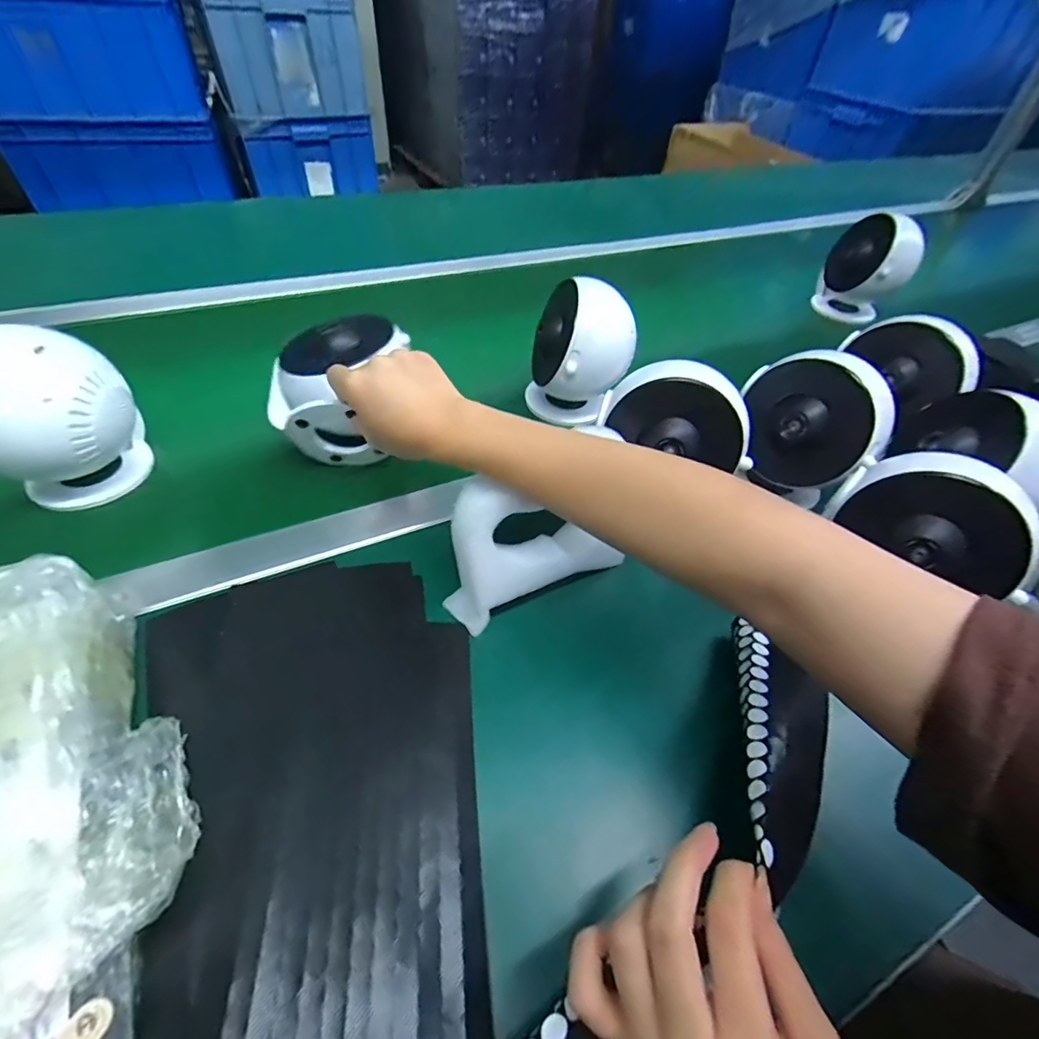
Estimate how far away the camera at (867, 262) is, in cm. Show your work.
Endpoints: (912, 217), (822, 316)
Real size ≈ 18.1 cm
Size in pixels = √((912 − 822)² + (316 − 217)²) = 134 px
Focal length ≈ 490 px
Depth = focal length × real size / size in pixels = 490 × 18.1 / 134 = 66.2 cm
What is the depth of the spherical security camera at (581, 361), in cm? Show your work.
Endpoints: (576, 276), (576, 426)
Real size ≈ 14.2 cm
Size in pixels = 426 − 276 = 150 px
Depth = focal length × real size / size in pixels = 490 × 14.2 / 150 = 46.4 cm
